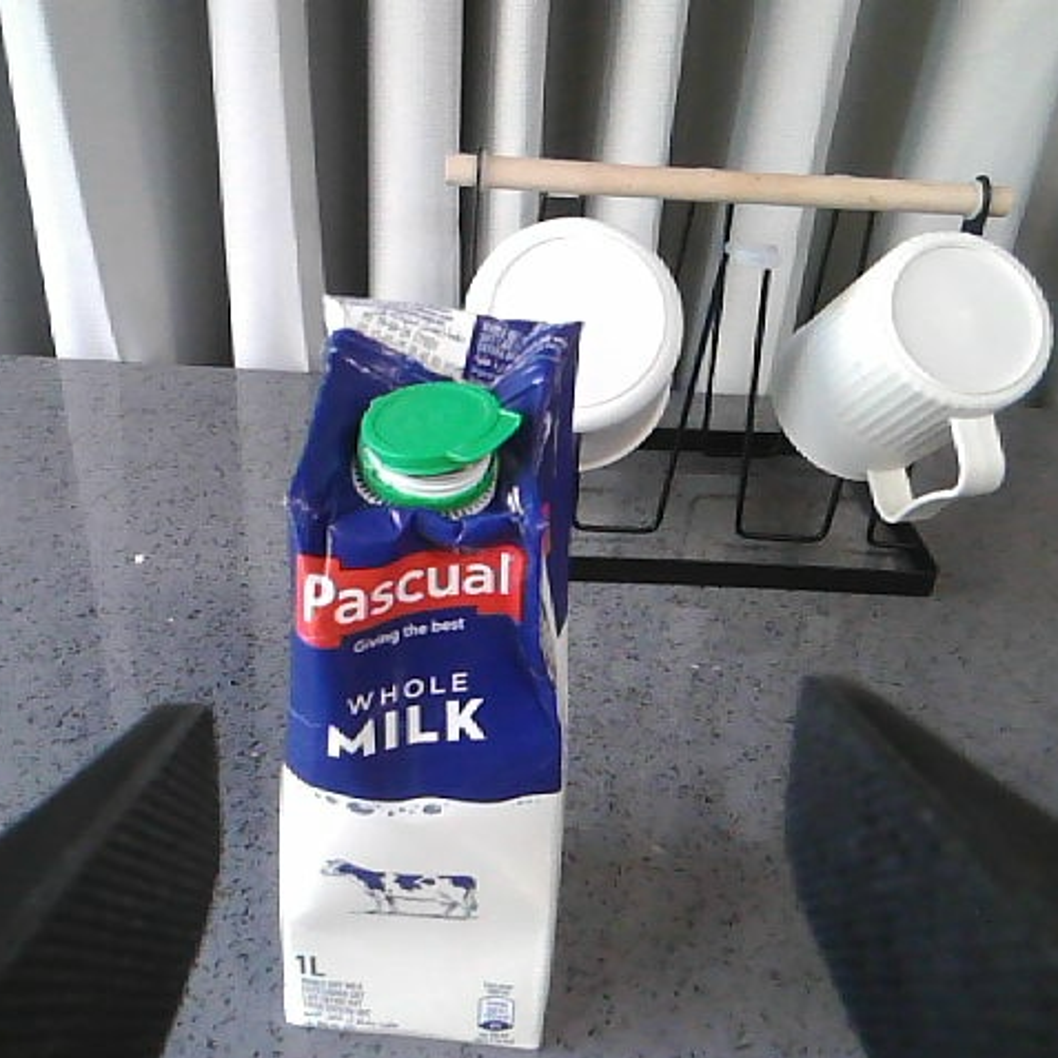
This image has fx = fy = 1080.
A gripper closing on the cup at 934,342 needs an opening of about twelve centimetres.
